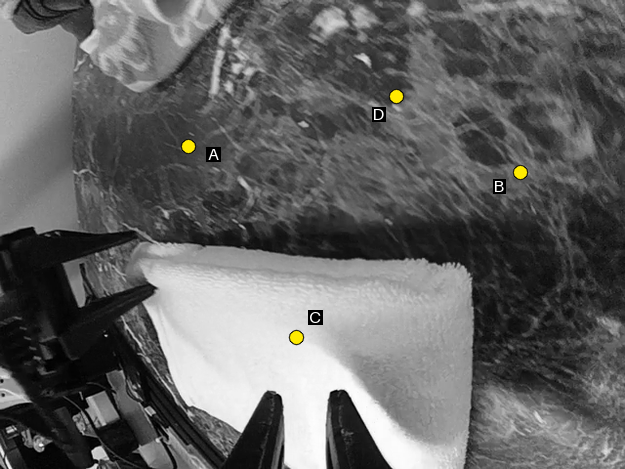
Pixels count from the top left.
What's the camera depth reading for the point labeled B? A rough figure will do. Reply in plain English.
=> Depth: 8 centimeters.
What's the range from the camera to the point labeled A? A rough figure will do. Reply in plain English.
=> About 18 centimeters.
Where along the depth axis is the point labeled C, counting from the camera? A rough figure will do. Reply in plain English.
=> Estimated at 14 centimeters.
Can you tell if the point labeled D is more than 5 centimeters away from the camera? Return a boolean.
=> True
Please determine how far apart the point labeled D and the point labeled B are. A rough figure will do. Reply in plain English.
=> 5 centimeters or so.
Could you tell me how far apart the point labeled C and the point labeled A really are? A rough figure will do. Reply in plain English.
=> 12 centimeters or so.
